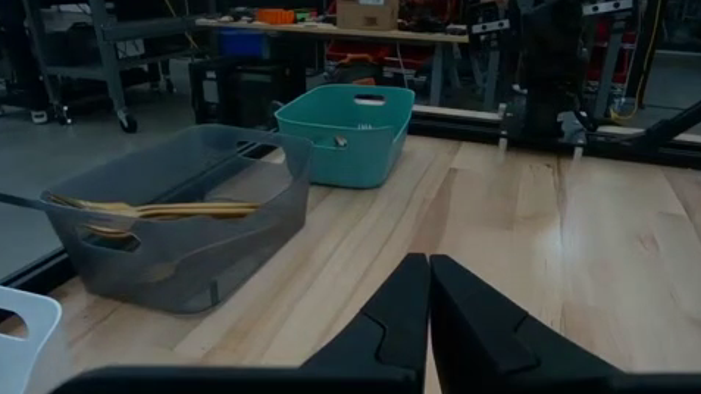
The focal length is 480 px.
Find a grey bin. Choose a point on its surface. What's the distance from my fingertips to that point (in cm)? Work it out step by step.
Where the fingertips would meet: pixel (435, 281), depth: about 11.0 cm
Grey bin: pixel (174, 269), depth: about 32.1 cm
Forward = object depth - fingertip depth = 32.1 - 11.0 = 21.1 cm
Right of the fingertips: about -15.7 cm
Down from the fingertips: about 2.9 cm
Total distance = sqrt(forward^2 + right^2 + down^2) = sqrt(21.1^2 + (-15.7)^2 + 2.9^2) = 26.5 cm
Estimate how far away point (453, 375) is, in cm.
8.2
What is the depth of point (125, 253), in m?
0.331
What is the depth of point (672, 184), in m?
0.607
